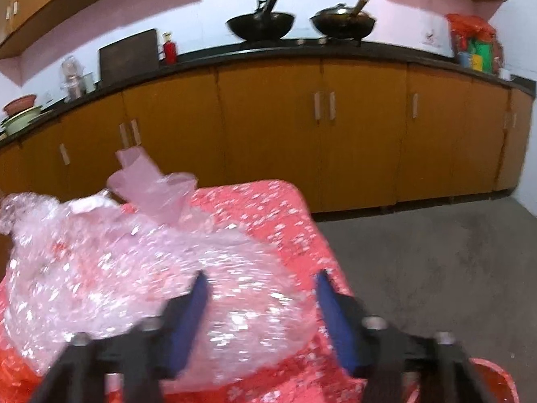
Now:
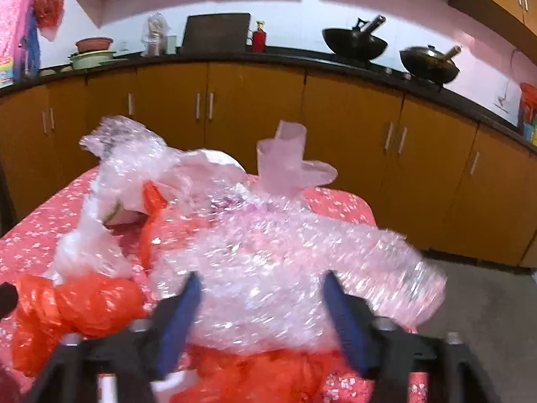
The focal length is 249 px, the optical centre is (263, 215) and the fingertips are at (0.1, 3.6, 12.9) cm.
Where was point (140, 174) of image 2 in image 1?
[44, 237]
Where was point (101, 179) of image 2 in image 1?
[14, 254]
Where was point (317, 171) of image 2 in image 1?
[180, 182]
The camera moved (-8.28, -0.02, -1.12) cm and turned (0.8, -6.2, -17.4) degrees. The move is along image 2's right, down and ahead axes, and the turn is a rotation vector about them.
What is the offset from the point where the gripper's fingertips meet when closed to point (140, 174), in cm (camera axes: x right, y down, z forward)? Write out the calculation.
In image 1: (44, 237)
Lens distortion: too large to triangulate
Estimated depth ~ 20.9 cm
Right of the camera ~ -11.4 cm
Down from the camera ~ -3.8 cm
From the fingertips = (right, down, depth) - fingertips = (-11.4, -3.8, 20.9) - (0.1, 3.6, 12.9) = (-11.5, -7.4, 8.0) cm
Would the fingertips close on that exact spot? no
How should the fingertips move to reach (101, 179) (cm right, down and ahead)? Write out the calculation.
In image 1: (14, 254)
Lens distortion: too large to triangulate
Estimated depth ~ 19.1 cm
Right of the camera ~ -14.8 cm
Down from the camera ~ -3.3 cm
From the fingertips = (right, down, depth) - fingertips = (-14.8, -3.3, 19.1) - (0.1, 3.6, 12.9) = (-14.9, -6.9, 6.2) cm
Would the fingertips close on that exact spot? no
